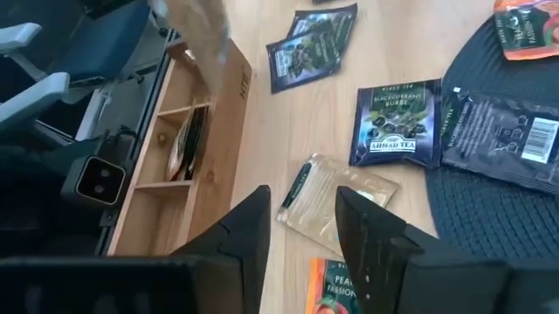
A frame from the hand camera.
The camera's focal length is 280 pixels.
From where this photo was taken, how far away is the point at (424,22)? Roughly is fine. Write numbers in words. Answer: ten inches
Judge whether the point at (555,245) lies more than 2 inches away from the camera. (yes/no) Answer: yes
Depth of the point at (534,160) from the viewer? Roughly is fine. Write numbers in words. Answer: seven inches
What is the distance between the camera and the point at (500,165)? Roughly is fine. Write numbers in words. Answer: seven inches
How far apart are the point at (555,245) and the point at (424,22) in real space, point to point? Roughly is fine. Write numbers in words. Answer: eight inches
Estimate the distance from the camera to the point at (513,132). Roughly is fine. Write numbers in words. Answer: seven inches
between the point at (433,242) and the point at (18,139) which is further from camera Answer: the point at (18,139)
If you stretched a string from the point at (18,139) straight to the point at (433,242), how long would it be? Roughly is fine. Write numbers in words. Answer: forty-two inches
